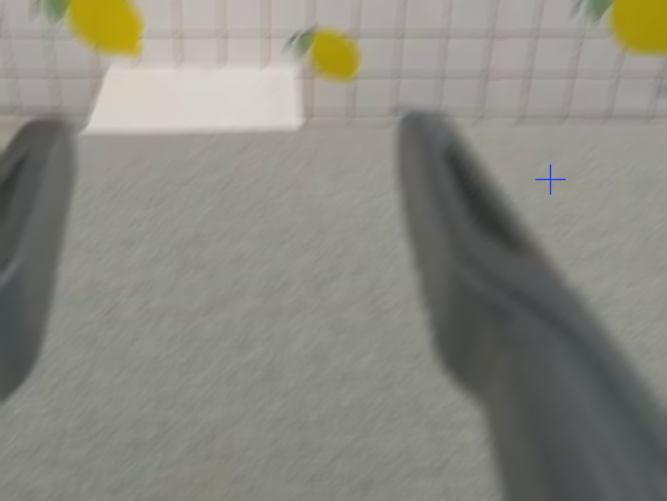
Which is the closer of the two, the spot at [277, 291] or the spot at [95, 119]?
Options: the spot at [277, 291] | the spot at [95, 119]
the spot at [277, 291]
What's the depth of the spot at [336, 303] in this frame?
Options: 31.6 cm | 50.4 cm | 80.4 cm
31.6 cm
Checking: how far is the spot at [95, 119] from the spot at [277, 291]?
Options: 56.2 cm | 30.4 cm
56.2 cm
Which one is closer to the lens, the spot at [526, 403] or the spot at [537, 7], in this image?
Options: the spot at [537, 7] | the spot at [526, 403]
the spot at [526, 403]
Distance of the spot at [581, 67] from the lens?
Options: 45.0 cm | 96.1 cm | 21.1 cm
96.1 cm
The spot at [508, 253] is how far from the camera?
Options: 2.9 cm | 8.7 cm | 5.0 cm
8.7 cm
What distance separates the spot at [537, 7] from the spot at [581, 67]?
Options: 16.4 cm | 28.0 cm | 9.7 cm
9.7 cm
